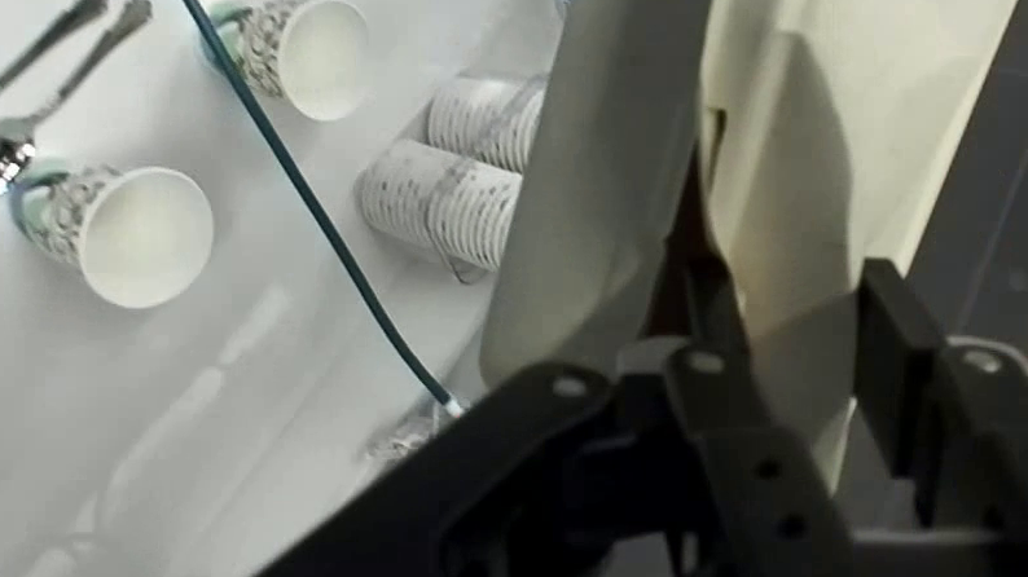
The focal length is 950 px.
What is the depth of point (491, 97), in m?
0.910
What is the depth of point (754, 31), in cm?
14.4
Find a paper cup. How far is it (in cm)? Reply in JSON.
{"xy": [118, 223], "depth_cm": 56.8}
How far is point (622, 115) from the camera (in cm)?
15.8
